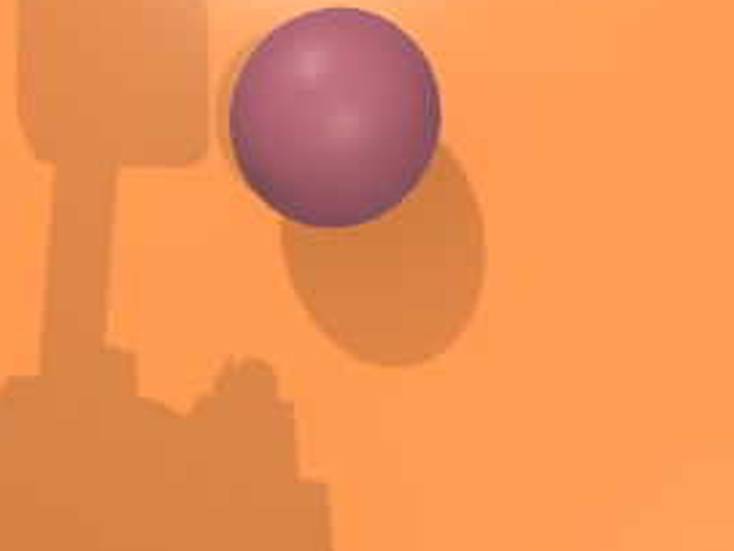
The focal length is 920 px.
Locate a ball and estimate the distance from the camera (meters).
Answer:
(335,117), 0.175 meters

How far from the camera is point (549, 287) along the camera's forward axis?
0.205 m

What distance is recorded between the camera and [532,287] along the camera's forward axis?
205 millimetres

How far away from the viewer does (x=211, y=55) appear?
0.227m

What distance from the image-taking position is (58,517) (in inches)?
8.39

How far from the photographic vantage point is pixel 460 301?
0.207 meters
